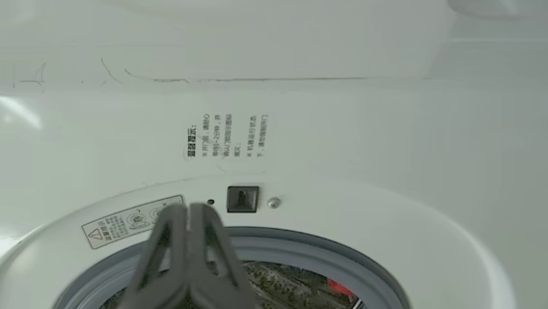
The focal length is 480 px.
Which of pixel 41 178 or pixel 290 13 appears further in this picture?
pixel 290 13

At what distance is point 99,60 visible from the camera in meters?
0.276

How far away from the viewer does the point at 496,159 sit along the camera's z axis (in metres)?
0.327

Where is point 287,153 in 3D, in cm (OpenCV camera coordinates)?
(0.7, -0.1, 29.9)

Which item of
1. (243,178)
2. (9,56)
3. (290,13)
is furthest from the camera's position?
(290,13)

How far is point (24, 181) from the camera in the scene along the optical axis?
28.1 centimetres

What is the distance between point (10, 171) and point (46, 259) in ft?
0.335

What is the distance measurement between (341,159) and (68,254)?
0.216 m

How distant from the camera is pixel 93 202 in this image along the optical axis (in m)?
0.297

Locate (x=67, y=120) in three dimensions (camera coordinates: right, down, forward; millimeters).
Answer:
(-120, -21, 263)

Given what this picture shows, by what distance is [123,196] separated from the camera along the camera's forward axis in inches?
12.67

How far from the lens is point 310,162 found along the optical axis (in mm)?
306

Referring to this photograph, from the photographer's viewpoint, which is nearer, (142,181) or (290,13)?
(142,181)

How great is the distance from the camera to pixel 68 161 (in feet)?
0.911

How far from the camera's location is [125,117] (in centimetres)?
26.8

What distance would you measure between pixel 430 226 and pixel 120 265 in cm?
24.0

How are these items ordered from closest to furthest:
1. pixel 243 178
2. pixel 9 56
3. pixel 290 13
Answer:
pixel 9 56
pixel 243 178
pixel 290 13

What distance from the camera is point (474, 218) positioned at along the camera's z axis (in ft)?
1.165

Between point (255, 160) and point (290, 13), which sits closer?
point (255, 160)

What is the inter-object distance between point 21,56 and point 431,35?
10.40 inches

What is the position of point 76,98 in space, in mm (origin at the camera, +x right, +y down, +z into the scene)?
(-111, -32, 257)

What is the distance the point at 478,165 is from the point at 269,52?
15.0cm

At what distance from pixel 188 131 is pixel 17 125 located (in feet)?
0.330
